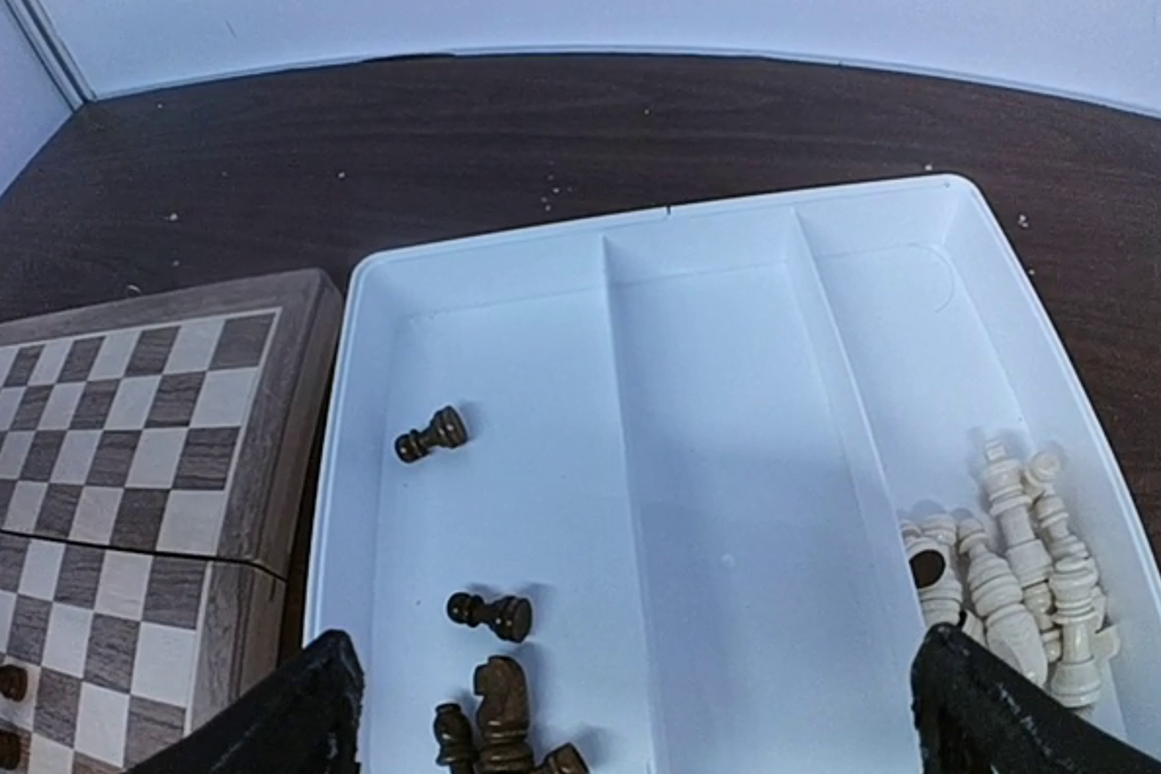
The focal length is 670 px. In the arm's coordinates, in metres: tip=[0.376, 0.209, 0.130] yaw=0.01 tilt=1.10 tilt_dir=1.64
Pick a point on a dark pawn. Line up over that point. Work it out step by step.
Dark pawn: pixel (509, 614)
Going straight down, the gripper lands at: (684, 724)
Gap right in the picture ≈ -0.055 m
Gap up in the picture ≈ 0.036 m
Picture right, in the arm's axes = (cos(yaw), sin(yaw)) = (cos(0.01), sin(0.01)) = (1.000, 0.010)
Picture up, in the arm's axes = (-sin(yaw), cos(yaw)) = (-0.010, 1.000)
Move = gap right · picture right + gap up · picture up = -0.055 · (1.000, 0.010) + 0.036 · (-0.010, 1.000) = (-0.055, 0.035) m
New position = tip + move = (0.376, 0.209) + (-0.055, 0.035) = (0.321, 0.244) m
Distance to move = √((-0.055)² + 0.035²) = 0.065 m
Already lined up (within 0.02 m)? 0.065 ≥ 0.02, so no
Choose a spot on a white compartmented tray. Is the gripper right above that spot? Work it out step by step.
White compartmented tray: pixel (708, 395)
Going straight down, the gripper lands at: (684, 724)
Gap right in the picture ≈ 0.014 m
Gap up in the picture ≈ 0.122 m
Picture right, in the arm's axes = (cos(yaw), sin(yaw)) = (cos(0.01), sin(0.01)) = (1.000, 0.010)
Picture up, in the arm's axes = (-sin(yaw), cos(yaw)) = (-0.010, 1.000)
Move = gap right · picture right + gap up · picture up = 0.014 · (1.000, 0.010) + 0.122 · (-0.010, 1.000) = (0.013, 0.122) m
New position = tip + move = (0.376, 0.209) + (0.013, 0.122) = (0.389, 0.331) m
Distance to move = √(0.013² + 0.122²) = 0.123 m
Lined up (within 0.02 m)? 0.123 ≥ 0.02, so no
